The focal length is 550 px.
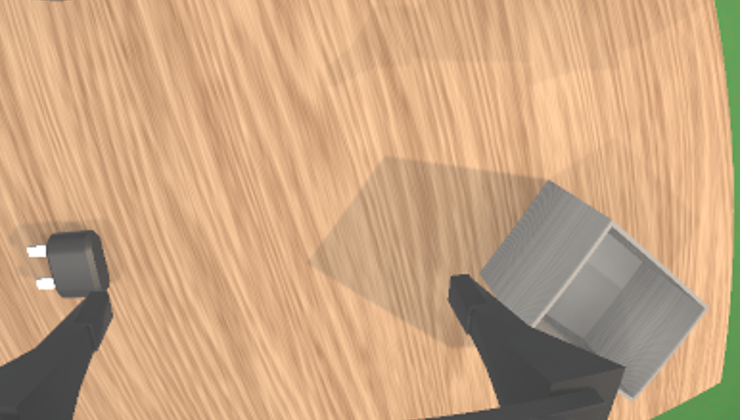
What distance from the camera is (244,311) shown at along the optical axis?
330mm

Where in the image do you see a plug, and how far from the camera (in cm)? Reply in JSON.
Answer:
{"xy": [73, 263], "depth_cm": 28.3}

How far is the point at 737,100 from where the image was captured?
1252 millimetres

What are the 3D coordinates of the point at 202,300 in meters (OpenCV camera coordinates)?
(-0.102, 0.057, 0.324)

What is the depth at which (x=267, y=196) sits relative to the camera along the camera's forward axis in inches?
12.16

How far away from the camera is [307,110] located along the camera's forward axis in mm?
296

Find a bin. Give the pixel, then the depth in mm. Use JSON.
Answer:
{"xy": [601, 296], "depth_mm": 360}

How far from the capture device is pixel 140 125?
0.29m

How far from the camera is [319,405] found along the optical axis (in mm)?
360

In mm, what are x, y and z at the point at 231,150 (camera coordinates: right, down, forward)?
(-77, -33, 298)

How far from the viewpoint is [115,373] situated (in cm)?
33.5

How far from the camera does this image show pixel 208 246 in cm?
31.4
